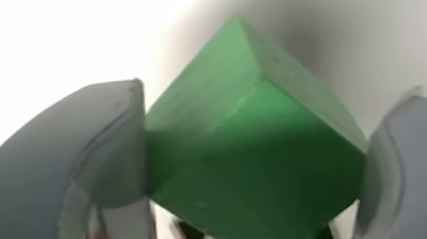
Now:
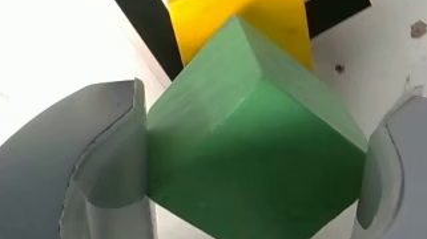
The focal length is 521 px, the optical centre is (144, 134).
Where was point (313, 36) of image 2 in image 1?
out of view
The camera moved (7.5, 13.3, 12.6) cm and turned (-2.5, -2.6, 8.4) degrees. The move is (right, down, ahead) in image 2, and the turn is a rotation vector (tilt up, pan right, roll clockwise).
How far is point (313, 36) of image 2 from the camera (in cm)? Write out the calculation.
Same point in image 1: out of view, so can't triangulate
Estimated depth ≈ 24.4 cm
